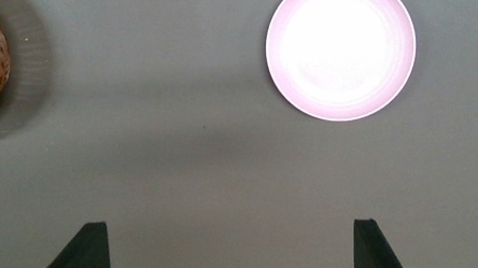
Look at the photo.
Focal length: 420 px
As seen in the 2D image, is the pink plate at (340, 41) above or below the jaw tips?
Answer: above
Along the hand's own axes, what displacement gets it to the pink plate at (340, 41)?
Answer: 12.7 cm to the right; 5.9 cm up; 41.5 cm forward
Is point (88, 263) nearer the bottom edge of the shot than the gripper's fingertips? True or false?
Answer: true
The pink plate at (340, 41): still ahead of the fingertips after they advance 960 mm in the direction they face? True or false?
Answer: false
